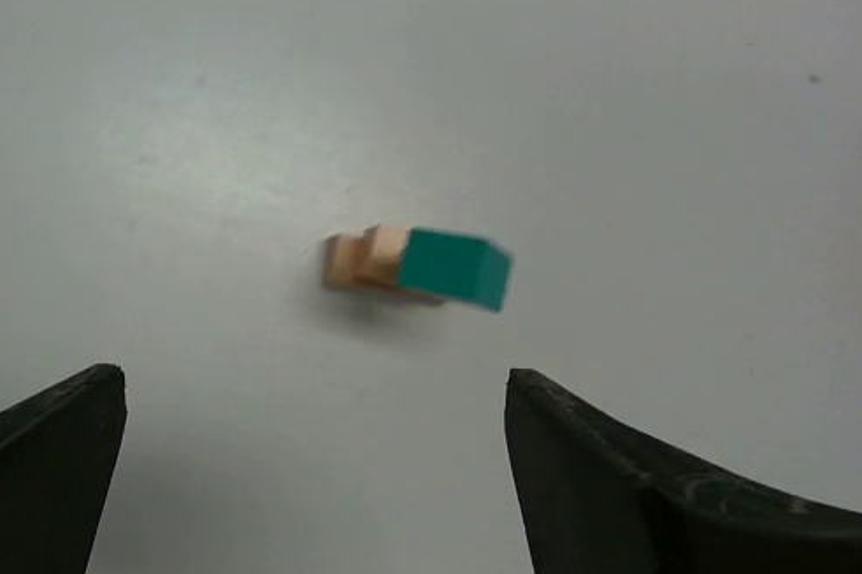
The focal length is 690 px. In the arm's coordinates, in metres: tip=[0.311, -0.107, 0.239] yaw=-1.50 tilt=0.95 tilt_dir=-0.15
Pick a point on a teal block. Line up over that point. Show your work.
Teal block: at (460, 267)
Where the gripper would land: (208, 347)
Offset right in the picture ≈ 0.091 m
Offset up in the picture ≈ 0.037 m
Picture right, in the arm's axes = (cos(yaw), sin(yaw)) = (cos(-1.50), sin(-1.50)) = (0.071, -0.997)
Picture up, in the arm's axes = (-sin(yaw), cos(yaw)) = (0.997, 0.071)
Move = offset right × picture right + offset up × picture up = 0.091 × (0.071, -0.997) + 0.037 × (0.997, 0.071) = (0.043, -0.088) m
New position = tip + move = (0.311, -0.107) + (0.043, -0.088) = (0.354, -0.195) m
Distance to move = √(0.043² + (-0.088)²) = 0.098 m
Lined up already (within 0.02 m)? 0.098 ≥ 0.02, so no
